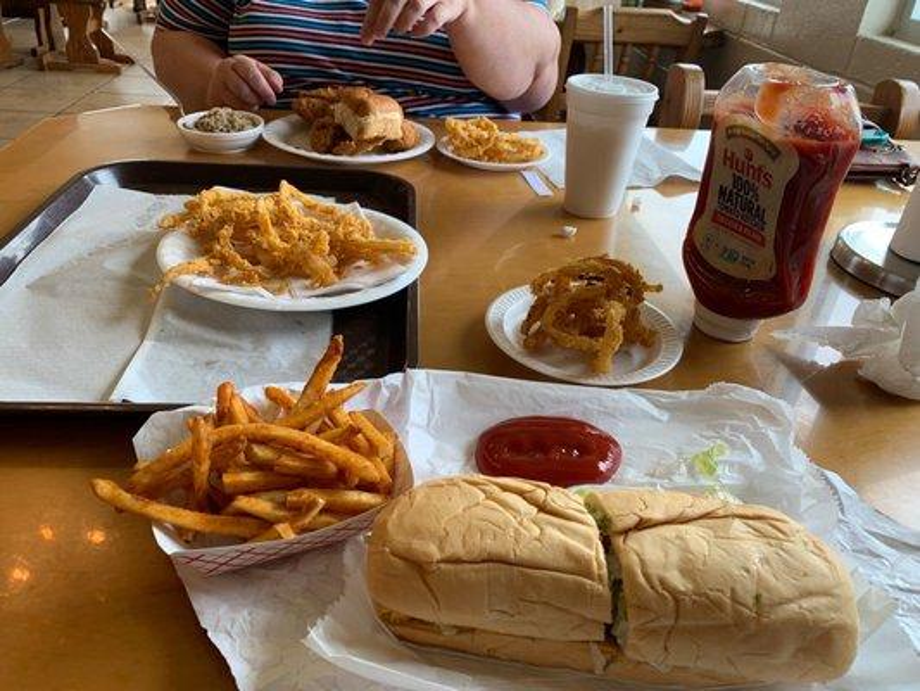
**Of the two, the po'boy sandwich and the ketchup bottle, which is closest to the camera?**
po'boy sandwich

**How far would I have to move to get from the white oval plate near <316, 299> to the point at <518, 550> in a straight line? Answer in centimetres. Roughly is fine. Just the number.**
32

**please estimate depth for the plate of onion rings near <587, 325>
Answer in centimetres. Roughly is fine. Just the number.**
79

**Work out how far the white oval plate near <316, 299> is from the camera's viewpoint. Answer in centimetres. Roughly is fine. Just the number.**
81

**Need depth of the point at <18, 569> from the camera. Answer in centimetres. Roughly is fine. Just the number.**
59

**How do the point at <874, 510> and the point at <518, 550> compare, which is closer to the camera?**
point at <518, 550>

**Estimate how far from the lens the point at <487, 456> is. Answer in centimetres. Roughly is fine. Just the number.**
66

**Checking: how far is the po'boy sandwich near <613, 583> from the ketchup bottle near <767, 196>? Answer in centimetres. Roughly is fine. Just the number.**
32

